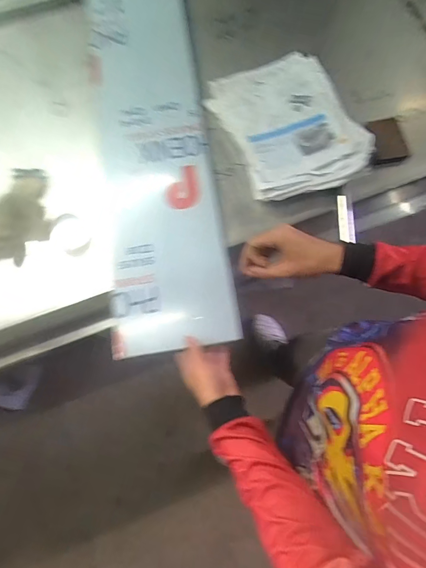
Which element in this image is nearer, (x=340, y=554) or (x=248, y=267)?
(x=340, y=554)

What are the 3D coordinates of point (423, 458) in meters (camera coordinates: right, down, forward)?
(0.126, 0.104, 0.199)

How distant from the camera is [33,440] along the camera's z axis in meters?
1.342

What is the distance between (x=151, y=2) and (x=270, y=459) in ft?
3.133

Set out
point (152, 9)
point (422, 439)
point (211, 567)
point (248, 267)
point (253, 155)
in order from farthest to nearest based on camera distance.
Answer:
point (211, 567) > point (152, 9) > point (253, 155) > point (248, 267) > point (422, 439)

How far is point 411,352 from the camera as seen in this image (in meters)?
0.262

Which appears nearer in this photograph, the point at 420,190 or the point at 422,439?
the point at 422,439

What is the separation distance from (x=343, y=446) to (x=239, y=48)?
929 millimetres

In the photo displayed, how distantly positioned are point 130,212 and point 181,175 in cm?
12.8

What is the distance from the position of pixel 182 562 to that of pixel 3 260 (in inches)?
50.16

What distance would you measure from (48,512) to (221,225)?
1.353m

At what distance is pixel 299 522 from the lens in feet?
1.213

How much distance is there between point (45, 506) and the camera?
4.264 feet

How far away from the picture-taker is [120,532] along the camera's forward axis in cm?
128.1

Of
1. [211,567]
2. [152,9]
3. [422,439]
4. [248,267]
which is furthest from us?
[211,567]

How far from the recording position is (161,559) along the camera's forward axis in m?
1.251

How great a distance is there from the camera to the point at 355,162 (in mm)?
630

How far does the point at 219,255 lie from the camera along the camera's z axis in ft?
2.120

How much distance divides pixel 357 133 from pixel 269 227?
0.248 m

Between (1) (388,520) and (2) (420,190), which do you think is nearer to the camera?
(1) (388,520)

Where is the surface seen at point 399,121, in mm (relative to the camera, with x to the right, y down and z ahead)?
(396, -346, 710)

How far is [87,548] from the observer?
1.267 m

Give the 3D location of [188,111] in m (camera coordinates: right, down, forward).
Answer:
(-0.051, -0.361, 0.698)
